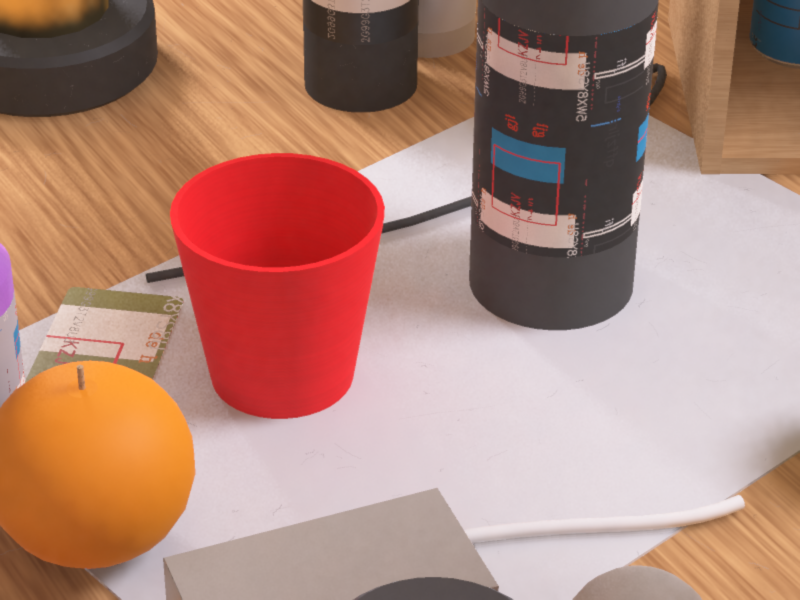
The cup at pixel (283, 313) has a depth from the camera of 34.6 inches.
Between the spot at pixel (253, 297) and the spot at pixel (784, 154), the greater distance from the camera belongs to the spot at pixel (784, 154).
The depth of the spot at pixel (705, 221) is 41.2 inches.
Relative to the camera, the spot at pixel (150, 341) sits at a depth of 38.0 inches.
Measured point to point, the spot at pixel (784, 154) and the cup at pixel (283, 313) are 12.6 inches apart.
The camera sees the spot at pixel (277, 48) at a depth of 46.6 inches.
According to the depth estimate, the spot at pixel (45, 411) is 31.9 inches from the camera.
